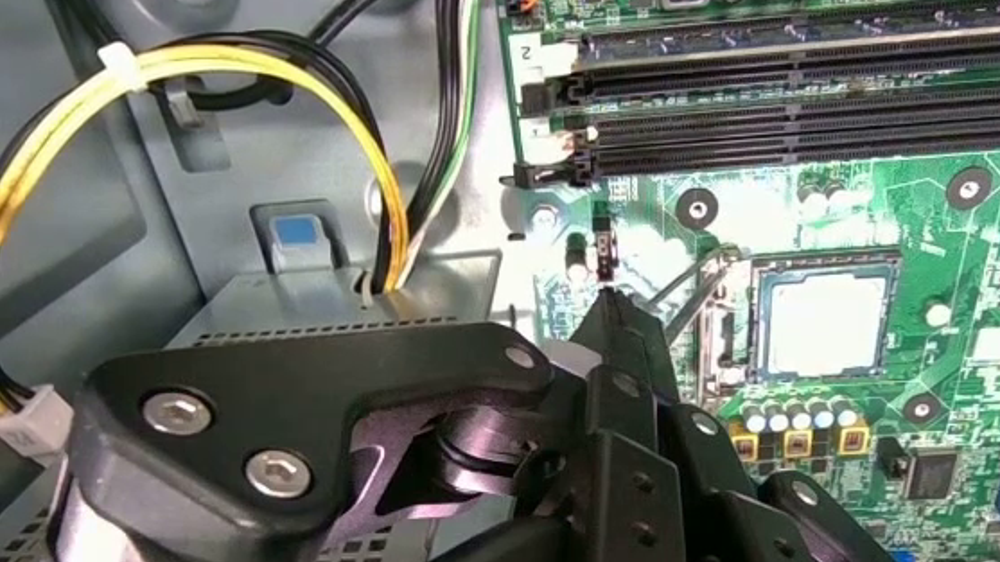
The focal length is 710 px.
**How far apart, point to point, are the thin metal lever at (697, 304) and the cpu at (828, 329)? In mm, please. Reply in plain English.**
The real-world distance between the thin metal lever at (697, 304) and the cpu at (828, 329) is approximately 41 mm.

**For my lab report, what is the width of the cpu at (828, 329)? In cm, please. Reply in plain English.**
Edge to edge, the cpu at (828, 329) spans 3.8 cm.

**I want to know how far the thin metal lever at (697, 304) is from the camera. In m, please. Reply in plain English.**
The camera is separated from the thin metal lever at (697, 304) by 0.216 m.

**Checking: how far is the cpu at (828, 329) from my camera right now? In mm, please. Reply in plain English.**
From the viewpoint of this photo, the cpu at (828, 329) is 215 mm away.

